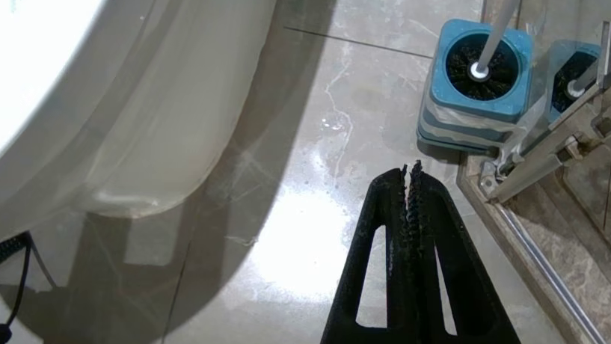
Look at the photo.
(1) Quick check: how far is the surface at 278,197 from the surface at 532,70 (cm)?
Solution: 35.4 centimetres.
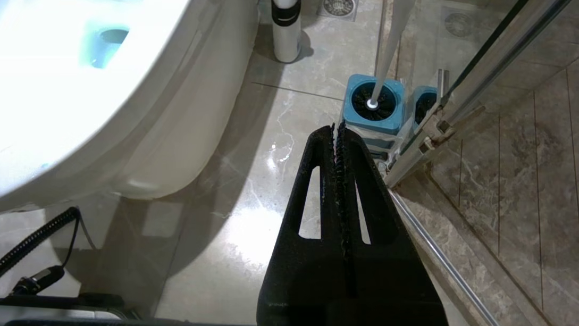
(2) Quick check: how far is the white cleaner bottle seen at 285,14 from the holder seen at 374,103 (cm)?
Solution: 25.9 centimetres.
